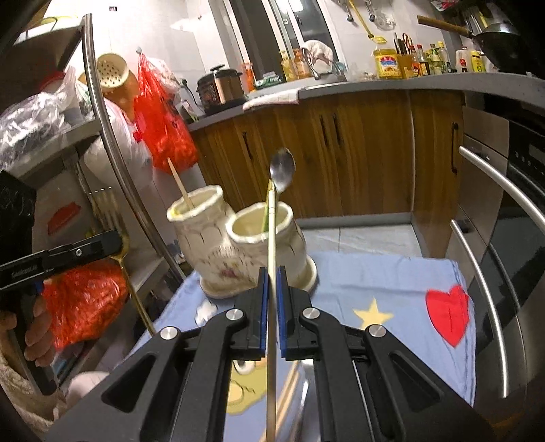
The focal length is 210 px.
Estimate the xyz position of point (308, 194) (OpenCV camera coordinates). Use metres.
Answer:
(0.210, -0.159, 1.132)

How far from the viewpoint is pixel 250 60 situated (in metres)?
1.33

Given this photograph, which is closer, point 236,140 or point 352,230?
point 236,140

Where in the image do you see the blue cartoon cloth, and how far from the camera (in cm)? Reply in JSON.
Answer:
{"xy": [392, 272], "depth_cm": 25.7}

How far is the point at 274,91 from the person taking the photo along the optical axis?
132.6cm

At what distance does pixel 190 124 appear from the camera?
3.467 ft

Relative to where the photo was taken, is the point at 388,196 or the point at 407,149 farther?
the point at 388,196

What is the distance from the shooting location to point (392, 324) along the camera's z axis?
0.20 m

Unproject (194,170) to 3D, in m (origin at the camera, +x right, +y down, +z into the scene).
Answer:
(-0.463, -0.327, 1.203)

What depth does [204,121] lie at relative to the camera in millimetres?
1025

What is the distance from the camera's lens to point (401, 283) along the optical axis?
0.23m

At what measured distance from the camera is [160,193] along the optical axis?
0.95 meters

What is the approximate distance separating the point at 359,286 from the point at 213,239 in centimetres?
20.1

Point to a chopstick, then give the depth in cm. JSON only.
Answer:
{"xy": [271, 245], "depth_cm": 13.9}

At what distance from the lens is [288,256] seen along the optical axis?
0.768 ft

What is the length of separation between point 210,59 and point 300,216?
1343mm

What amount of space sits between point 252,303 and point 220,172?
121.0cm

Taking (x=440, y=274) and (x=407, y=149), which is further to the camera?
(x=407, y=149)

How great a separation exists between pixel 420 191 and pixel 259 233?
0.90 m
